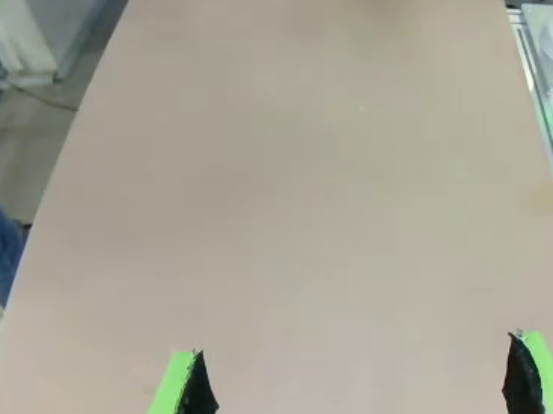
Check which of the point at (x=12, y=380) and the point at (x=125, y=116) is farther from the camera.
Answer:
The point at (x=125, y=116) lies farther out.
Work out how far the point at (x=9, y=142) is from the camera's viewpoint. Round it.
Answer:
It's roughly 198 centimetres from the lens.
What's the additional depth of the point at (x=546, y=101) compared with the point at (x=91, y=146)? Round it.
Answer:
Roughly 13 centimetres farther from the camera.
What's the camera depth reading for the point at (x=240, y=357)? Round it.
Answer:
Close to 50 centimetres.
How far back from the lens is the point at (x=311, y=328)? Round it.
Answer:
The point at (x=311, y=328) sits about 50 centimetres away.
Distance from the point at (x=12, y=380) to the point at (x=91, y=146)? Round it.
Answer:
That's roughly 31 centimetres.
